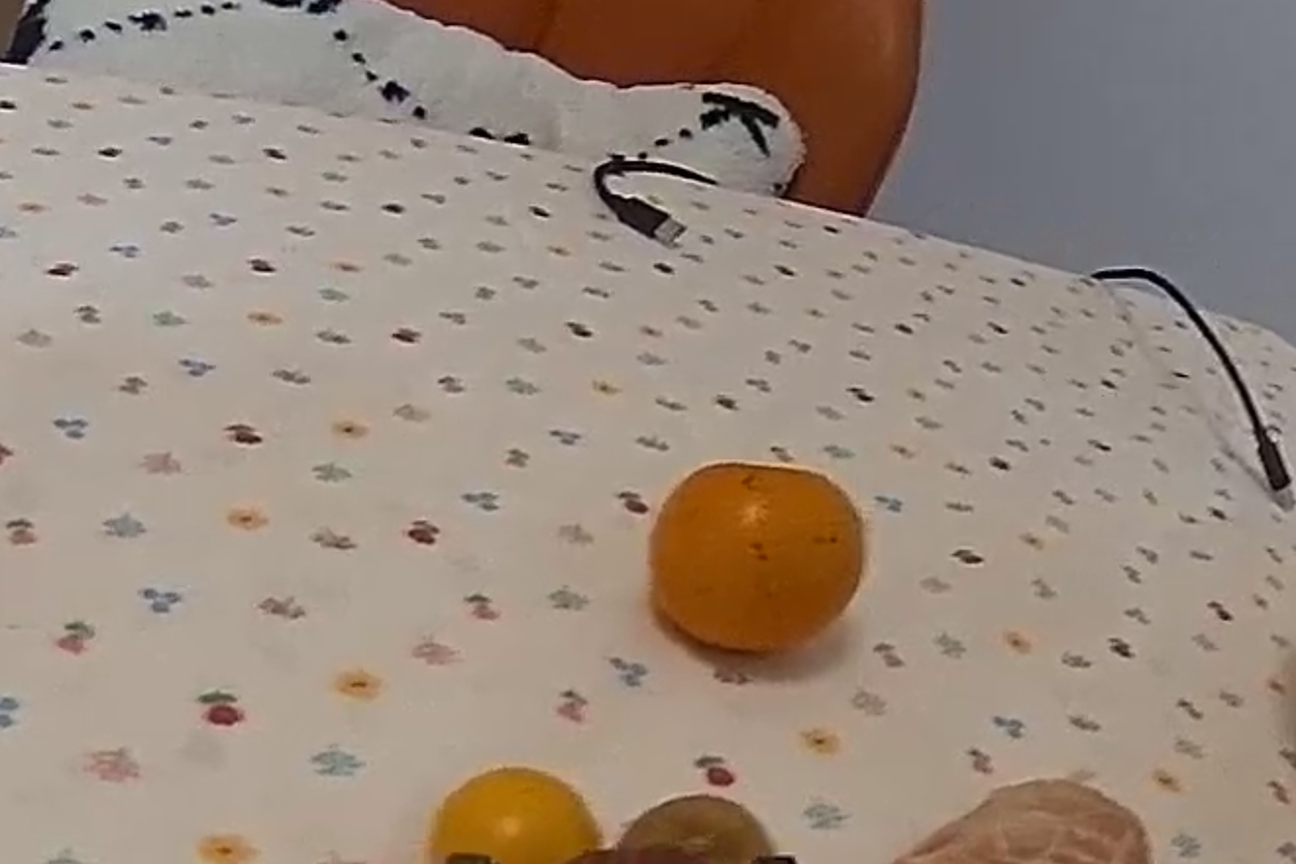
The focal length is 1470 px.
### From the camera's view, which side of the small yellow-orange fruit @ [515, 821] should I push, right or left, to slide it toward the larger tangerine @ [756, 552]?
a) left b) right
a

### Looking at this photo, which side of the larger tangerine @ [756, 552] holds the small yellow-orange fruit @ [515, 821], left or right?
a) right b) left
b

